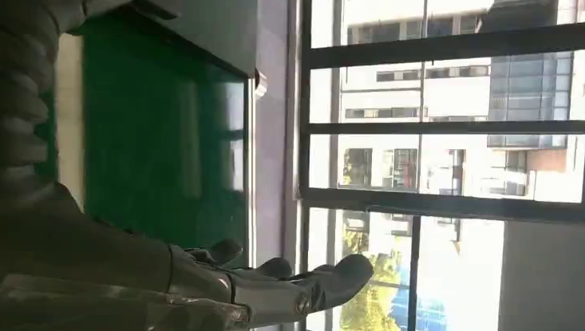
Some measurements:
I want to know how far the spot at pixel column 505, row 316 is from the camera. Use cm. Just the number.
211.5
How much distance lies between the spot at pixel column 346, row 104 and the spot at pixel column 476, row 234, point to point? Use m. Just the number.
1.334
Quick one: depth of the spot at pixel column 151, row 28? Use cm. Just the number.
50.1
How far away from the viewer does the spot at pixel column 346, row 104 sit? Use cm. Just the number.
279.4
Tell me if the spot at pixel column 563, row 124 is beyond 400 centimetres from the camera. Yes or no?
no
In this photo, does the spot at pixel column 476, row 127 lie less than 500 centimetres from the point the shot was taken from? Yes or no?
yes
